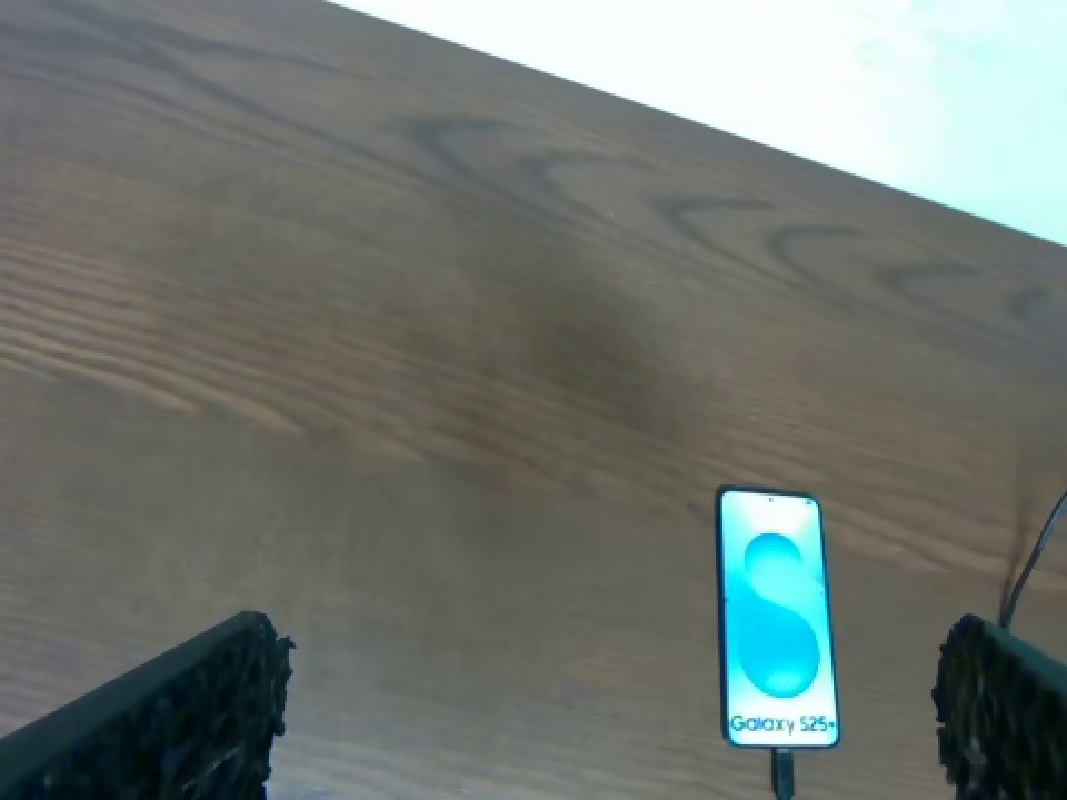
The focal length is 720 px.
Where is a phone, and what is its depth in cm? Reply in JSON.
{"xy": [774, 592], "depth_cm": 46.7}
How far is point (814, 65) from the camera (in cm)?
56.8
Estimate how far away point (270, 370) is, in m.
0.442
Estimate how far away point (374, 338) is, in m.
0.469
